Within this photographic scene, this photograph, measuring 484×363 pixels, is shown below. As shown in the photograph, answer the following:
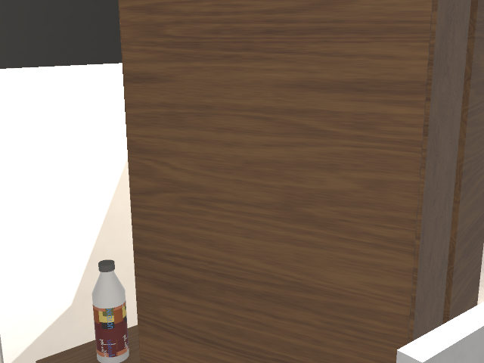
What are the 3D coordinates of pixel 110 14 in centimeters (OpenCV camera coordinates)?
(-93.7, -118.4, 410.8)

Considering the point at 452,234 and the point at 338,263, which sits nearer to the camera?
the point at 338,263

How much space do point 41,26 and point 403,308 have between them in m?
3.382

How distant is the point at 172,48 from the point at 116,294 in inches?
20.59

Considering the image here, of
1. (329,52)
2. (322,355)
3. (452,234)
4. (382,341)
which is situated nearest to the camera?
(329,52)

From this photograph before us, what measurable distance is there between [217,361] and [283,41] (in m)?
0.468

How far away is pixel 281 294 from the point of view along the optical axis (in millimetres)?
767

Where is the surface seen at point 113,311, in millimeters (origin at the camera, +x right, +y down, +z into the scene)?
(-241, 244, 1083)

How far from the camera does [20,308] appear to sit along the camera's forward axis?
128.9 centimetres

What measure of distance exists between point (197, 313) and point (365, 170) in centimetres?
34.1

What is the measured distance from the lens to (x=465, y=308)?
3.278ft

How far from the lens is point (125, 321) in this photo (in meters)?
1.110

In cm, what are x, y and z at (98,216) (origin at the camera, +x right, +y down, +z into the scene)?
(-33.9, 8.3, 136.8)

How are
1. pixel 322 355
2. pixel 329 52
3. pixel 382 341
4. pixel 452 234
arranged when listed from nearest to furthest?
1. pixel 329 52
2. pixel 382 341
3. pixel 322 355
4. pixel 452 234

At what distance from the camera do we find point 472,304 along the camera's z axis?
1.043 m

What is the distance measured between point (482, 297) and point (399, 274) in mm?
2514

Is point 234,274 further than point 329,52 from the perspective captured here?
Yes

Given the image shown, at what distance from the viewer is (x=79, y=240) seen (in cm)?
134.7

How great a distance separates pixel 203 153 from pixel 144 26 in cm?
18.9

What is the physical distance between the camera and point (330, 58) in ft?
2.171

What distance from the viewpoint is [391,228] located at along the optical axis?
67.3cm

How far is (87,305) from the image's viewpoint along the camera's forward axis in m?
1.395
